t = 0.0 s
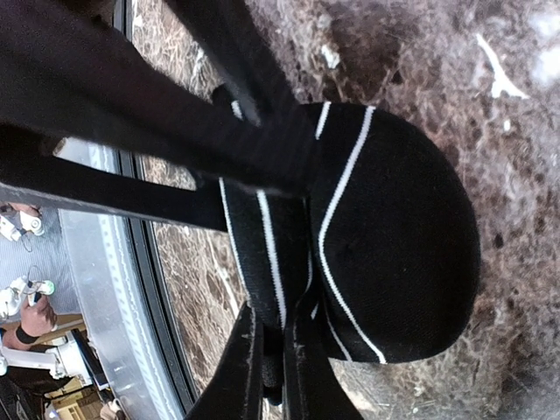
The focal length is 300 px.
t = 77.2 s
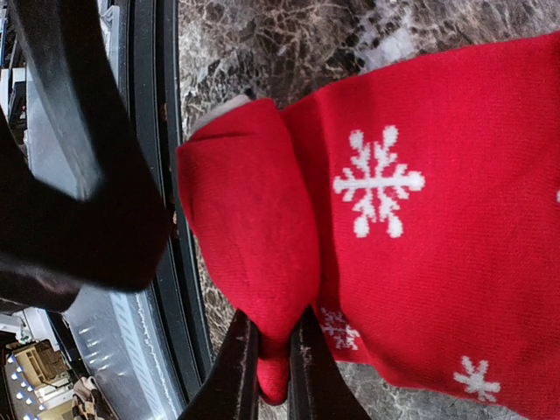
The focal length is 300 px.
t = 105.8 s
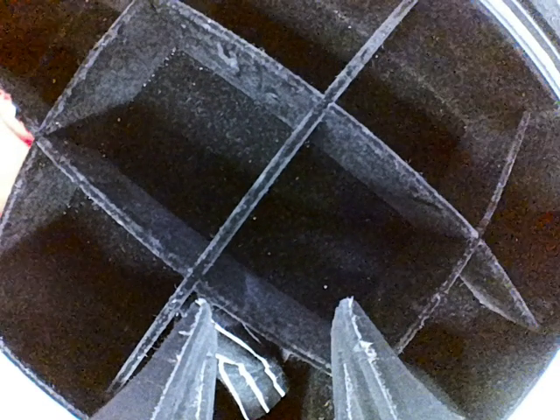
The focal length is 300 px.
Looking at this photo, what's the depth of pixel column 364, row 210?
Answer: 0.16m.
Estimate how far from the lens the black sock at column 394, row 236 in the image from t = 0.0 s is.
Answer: 0.07m.
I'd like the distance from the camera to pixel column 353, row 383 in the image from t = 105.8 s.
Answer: 0.06m.
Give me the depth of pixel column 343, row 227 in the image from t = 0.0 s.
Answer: 0.07m.
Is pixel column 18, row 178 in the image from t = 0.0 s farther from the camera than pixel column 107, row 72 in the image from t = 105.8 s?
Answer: No.
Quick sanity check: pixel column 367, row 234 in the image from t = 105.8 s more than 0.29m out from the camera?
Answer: No.
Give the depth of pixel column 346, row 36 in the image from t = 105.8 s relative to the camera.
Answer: 0.15m.
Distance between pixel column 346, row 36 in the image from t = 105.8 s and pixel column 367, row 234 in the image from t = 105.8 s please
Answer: 0.11m.
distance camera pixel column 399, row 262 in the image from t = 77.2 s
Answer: 0.06m.
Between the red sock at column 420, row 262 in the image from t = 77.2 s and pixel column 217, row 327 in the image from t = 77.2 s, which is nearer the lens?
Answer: The red sock at column 420, row 262 in the image from t = 77.2 s.
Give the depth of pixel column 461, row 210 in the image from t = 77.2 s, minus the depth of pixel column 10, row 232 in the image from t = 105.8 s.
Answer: -0.06m.
